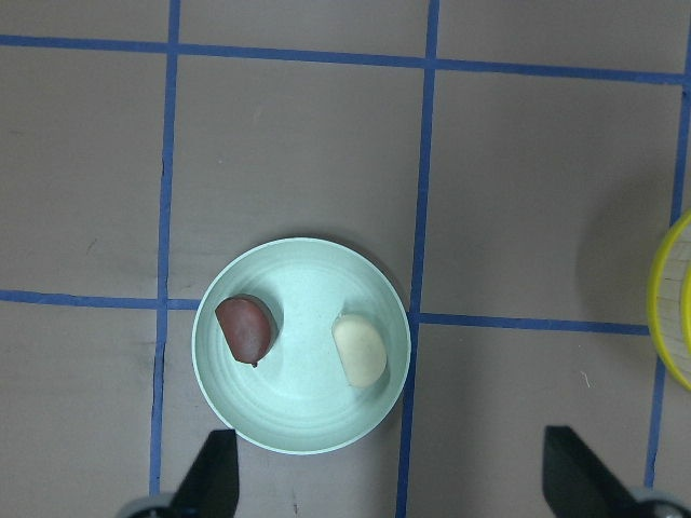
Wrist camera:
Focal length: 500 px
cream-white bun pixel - (x=358, y=348)
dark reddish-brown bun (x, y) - (x=246, y=329)
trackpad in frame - N
